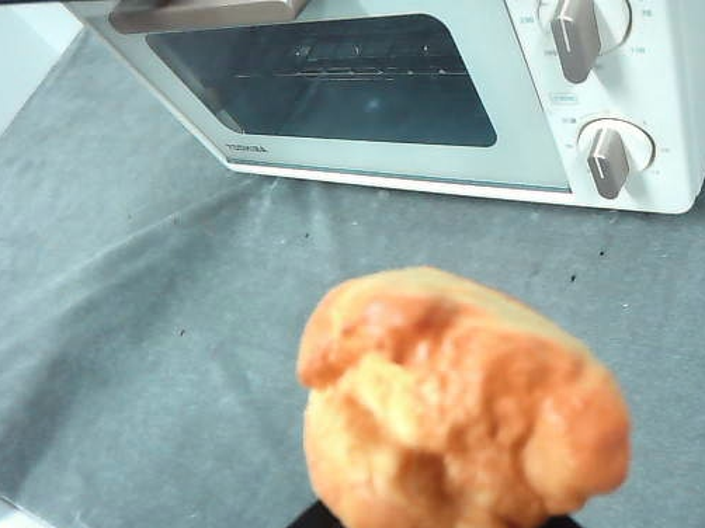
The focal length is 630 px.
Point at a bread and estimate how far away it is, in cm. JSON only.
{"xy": [461, 437], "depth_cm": 8.6}
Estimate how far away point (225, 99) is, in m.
0.466
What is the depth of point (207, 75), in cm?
45.1
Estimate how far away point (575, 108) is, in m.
0.294
